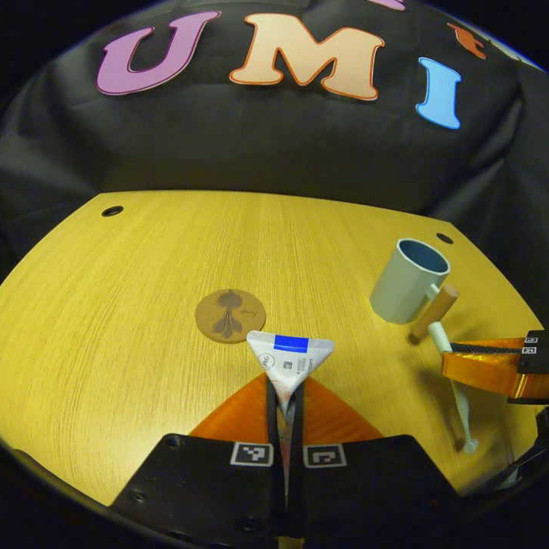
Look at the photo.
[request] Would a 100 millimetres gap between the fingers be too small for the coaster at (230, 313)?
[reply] no
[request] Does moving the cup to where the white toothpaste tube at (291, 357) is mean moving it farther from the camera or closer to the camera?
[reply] closer
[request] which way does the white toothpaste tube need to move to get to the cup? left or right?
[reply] right
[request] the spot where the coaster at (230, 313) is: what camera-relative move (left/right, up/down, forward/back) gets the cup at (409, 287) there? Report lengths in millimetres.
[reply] left: 206 millimetres / down: 36 millimetres / forward: 26 millimetres
